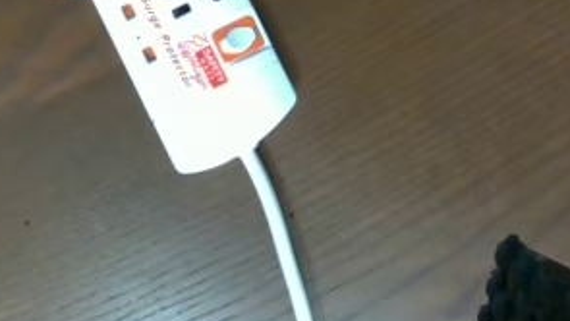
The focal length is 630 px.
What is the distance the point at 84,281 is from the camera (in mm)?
323

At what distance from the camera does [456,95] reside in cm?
31.9

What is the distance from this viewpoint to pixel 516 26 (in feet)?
1.034

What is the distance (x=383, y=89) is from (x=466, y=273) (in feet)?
0.316

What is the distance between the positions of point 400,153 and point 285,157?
55mm

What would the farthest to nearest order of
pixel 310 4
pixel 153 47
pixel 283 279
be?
pixel 283 279
pixel 310 4
pixel 153 47

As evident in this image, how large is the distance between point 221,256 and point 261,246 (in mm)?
21

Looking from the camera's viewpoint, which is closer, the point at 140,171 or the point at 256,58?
the point at 256,58

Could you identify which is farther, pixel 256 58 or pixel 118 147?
pixel 118 147

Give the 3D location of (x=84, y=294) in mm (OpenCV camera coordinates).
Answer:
(-105, 71, 324)

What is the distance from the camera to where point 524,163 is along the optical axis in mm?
325

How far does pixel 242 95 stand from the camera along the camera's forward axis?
0.286 metres

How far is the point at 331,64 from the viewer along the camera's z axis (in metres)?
0.313

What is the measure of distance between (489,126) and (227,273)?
14.5 cm

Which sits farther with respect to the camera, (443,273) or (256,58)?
(443,273)

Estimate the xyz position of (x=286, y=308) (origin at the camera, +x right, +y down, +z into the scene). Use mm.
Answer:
(-1, 73, 331)

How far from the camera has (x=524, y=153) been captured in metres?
0.325

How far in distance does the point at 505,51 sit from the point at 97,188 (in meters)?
0.208

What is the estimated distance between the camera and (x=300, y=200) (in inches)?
12.69

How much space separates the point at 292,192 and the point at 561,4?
0.497 ft

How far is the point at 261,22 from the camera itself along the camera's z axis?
30.7cm

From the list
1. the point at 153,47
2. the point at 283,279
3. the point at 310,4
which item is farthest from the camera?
the point at 283,279

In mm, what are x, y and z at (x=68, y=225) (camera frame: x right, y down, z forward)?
(-112, 35, 317)
